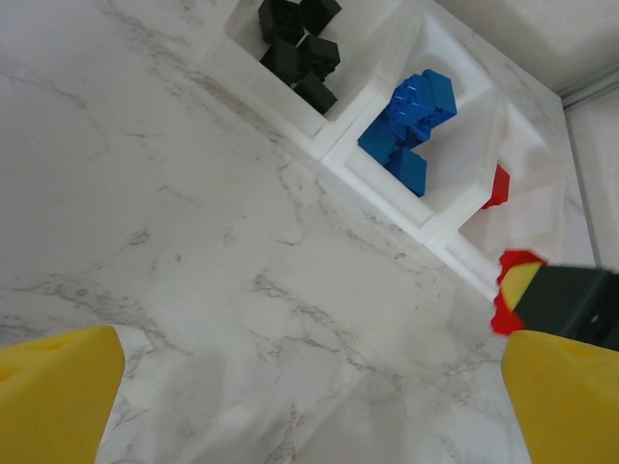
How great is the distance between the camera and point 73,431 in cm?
7.8

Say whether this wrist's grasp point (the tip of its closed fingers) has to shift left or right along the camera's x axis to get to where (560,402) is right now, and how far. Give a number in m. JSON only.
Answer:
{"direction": "right", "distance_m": 0.049}

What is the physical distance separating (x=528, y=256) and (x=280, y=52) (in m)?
0.242

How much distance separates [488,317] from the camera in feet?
1.317

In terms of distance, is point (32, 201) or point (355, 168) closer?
point (32, 201)

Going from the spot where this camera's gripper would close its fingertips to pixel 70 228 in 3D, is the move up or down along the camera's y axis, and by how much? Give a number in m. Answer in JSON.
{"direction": "up", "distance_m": 0.031}

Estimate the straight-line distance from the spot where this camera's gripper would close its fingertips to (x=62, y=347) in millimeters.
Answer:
56

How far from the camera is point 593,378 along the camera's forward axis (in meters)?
0.068

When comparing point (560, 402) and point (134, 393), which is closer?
point (560, 402)

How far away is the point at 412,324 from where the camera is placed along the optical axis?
339 millimetres

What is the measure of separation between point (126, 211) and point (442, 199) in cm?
25.2

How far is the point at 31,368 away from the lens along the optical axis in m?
0.071

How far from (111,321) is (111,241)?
0.047m

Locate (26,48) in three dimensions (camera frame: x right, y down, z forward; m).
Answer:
(-0.172, -0.111, 0.229)

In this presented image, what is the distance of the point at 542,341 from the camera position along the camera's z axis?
0.269ft

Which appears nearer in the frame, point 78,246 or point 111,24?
point 78,246

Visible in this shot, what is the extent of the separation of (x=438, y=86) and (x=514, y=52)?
399 millimetres

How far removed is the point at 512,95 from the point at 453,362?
0.442m

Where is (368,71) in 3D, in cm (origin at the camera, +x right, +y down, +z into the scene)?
(4.7, -12.6, 29.7)

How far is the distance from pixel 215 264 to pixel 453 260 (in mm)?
212

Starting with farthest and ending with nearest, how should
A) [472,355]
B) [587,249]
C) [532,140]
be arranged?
[587,249]
[532,140]
[472,355]

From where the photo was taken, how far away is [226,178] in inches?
10.99

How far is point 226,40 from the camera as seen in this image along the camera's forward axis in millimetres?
255

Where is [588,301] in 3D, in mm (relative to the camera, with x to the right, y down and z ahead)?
(155, 39, 207)

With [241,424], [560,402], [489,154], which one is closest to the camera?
[560,402]

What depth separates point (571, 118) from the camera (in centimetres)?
70.0

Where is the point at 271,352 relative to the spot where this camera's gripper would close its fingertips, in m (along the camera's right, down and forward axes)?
(-0.027, 0.055, 0.166)
